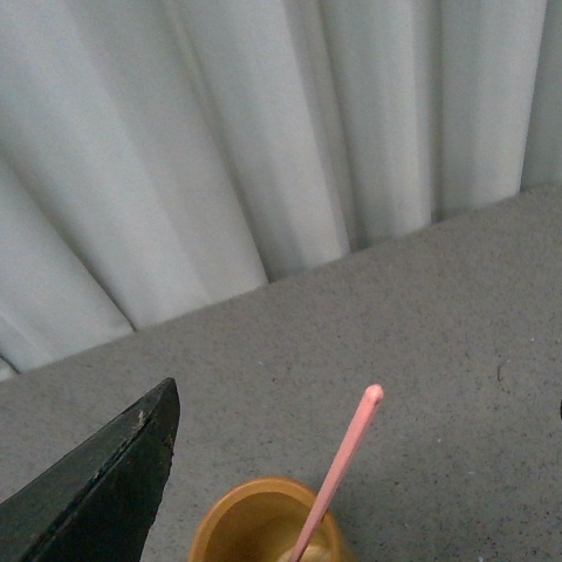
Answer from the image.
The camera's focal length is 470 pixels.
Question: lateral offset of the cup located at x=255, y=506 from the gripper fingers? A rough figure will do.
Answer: left by 4cm

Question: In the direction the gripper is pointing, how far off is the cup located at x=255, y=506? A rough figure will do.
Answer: 8cm

